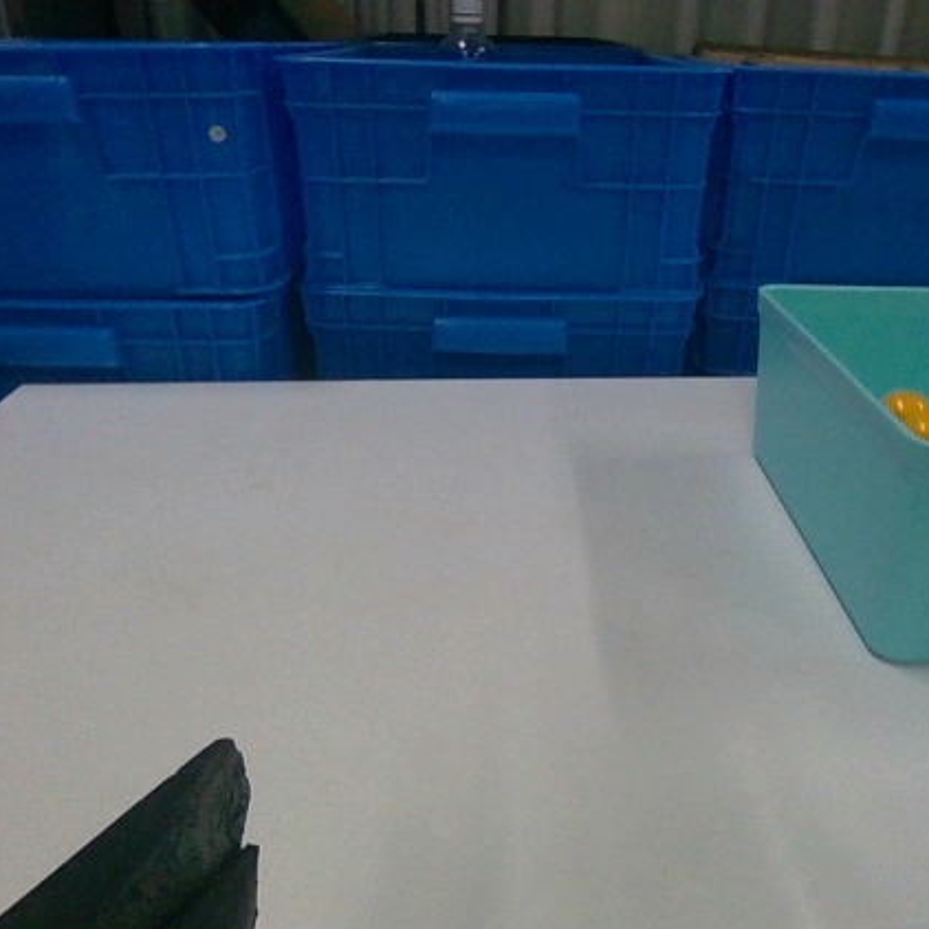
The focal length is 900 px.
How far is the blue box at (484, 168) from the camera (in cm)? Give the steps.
Physical size ≈ 28.5 cm
Edges: (302, 168), (705, 168)
Size in the image = 705 - 302 = 403 px
Depth = focal length * physical size / size in the image = 900 * 28.5 / 403 = 63.6 cm
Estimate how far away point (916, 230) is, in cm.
68.8
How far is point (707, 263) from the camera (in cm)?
71.4
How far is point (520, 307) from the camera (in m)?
0.675
